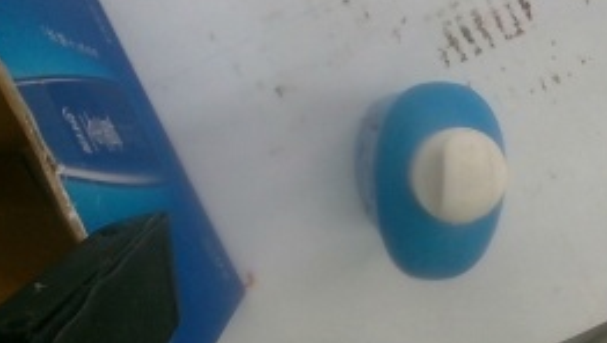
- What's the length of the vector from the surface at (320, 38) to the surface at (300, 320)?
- approximately 20.3 centimetres
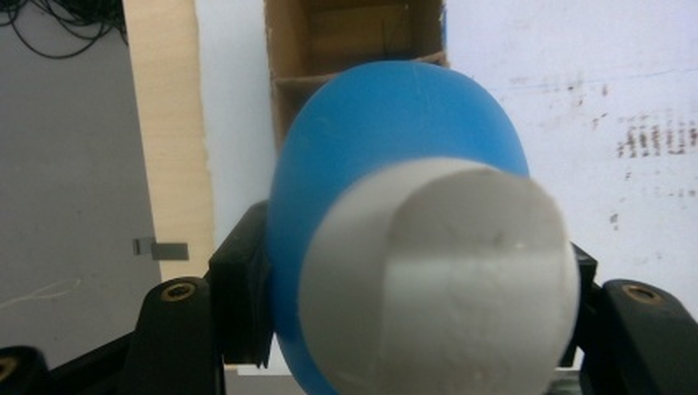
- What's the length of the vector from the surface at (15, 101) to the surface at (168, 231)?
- approximately 114.0 centimetres
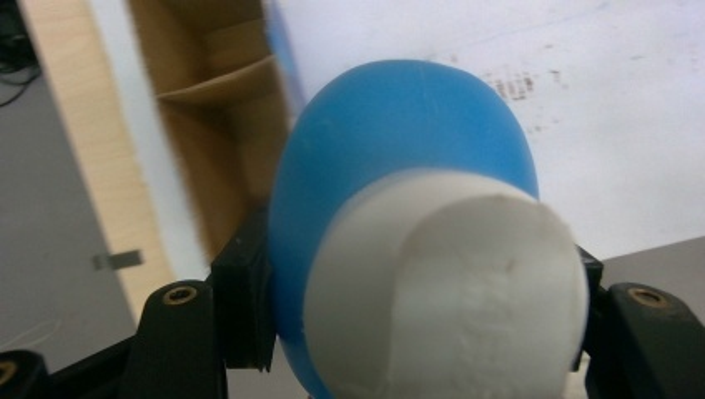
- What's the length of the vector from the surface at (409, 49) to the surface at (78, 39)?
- approximately 40.3 centimetres
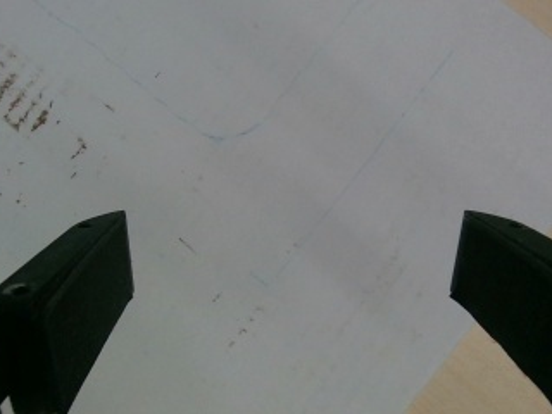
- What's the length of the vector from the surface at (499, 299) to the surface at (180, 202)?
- approximately 20.1 centimetres
